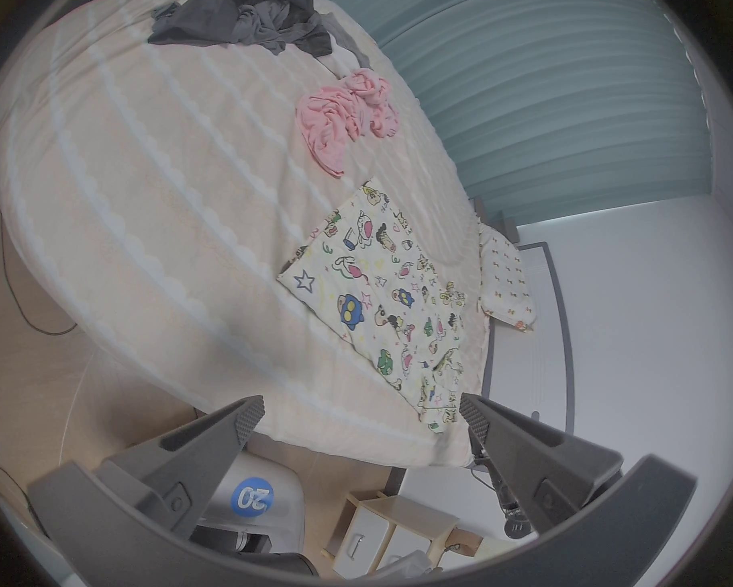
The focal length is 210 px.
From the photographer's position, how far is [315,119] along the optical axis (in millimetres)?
281

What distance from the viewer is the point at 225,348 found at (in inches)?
7.06

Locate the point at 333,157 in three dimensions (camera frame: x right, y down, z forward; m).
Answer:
(-0.056, -0.235, 0.320)

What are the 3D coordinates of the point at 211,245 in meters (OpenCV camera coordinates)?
(-0.158, -0.050, 0.179)

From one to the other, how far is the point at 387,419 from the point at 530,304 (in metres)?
1.094

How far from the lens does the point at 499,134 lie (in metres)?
1.027

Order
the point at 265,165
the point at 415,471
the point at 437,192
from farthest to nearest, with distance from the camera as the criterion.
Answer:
the point at 415,471 → the point at 437,192 → the point at 265,165

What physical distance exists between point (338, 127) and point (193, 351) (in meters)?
0.406

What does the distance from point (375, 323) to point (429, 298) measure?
240 mm

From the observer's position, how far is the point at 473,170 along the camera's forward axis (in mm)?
1321

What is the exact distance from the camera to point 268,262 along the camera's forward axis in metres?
0.225

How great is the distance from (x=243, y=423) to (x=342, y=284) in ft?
0.740

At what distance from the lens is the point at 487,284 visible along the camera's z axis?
98.7cm

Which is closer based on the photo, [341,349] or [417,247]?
[341,349]

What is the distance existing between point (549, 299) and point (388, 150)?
1.217 m

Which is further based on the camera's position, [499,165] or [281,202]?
[499,165]

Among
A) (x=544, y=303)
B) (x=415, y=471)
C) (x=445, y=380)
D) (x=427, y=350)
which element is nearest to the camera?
(x=427, y=350)

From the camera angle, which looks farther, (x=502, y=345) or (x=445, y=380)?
(x=502, y=345)

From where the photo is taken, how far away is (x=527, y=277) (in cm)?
116.0

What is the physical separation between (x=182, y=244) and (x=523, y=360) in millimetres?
1315

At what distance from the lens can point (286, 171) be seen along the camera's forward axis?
0.256 meters

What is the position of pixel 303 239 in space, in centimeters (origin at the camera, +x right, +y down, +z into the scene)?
(-8.4, -7.3, 26.8)

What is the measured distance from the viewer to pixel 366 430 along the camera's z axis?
30.9cm
